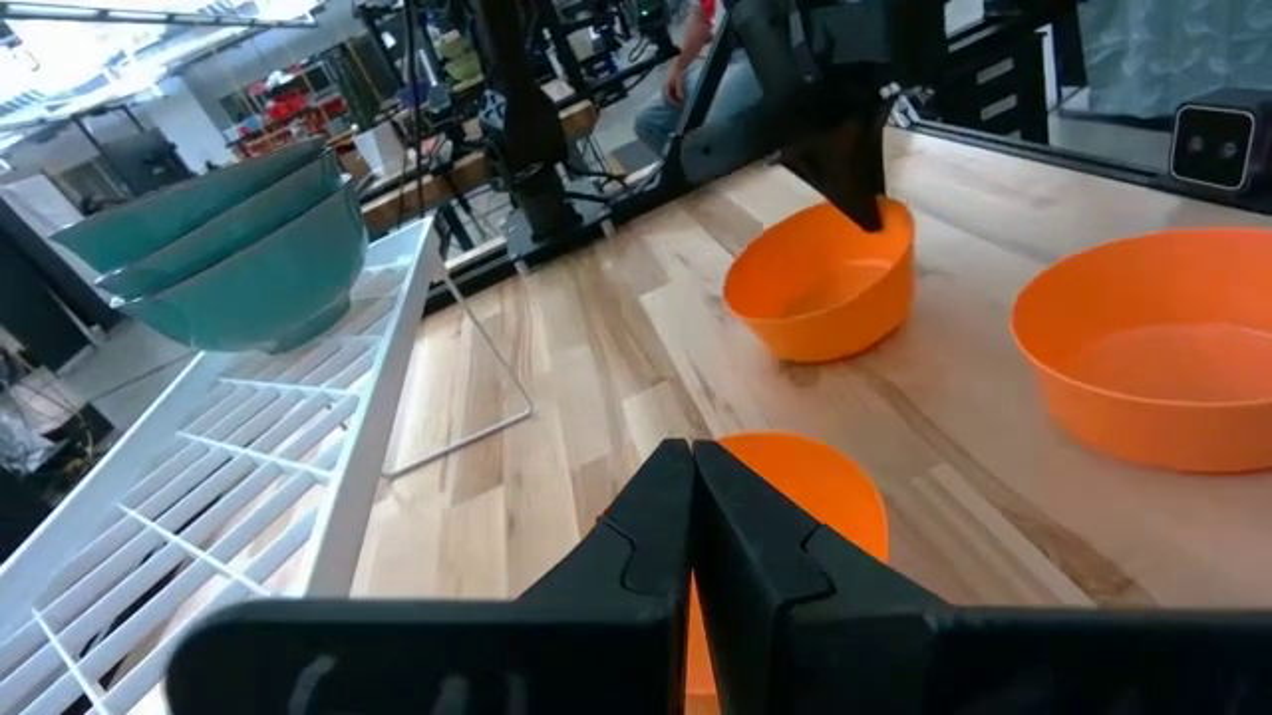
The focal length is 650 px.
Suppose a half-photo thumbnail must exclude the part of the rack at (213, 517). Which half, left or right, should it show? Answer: Right
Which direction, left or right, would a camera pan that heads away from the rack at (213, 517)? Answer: Right
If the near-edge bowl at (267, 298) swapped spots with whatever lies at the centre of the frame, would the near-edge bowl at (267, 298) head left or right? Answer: Right
